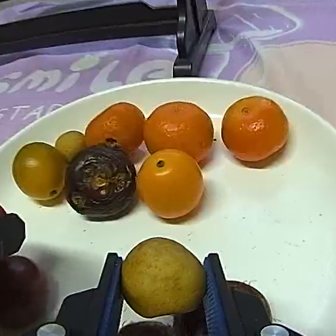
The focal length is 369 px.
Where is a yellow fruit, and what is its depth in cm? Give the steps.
Location: (161, 276)
Endpoints: (121, 280), (205, 272)
Apparent size = √((205 − 121)² + (280 − 272)²) = 84 px
Real size ≈ 2.5 cm
Depth = focal length × real size / apparent size = 369 × 2.5 / 84 = 11.0 cm
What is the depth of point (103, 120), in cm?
24.0
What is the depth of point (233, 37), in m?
0.375
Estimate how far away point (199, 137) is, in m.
0.226
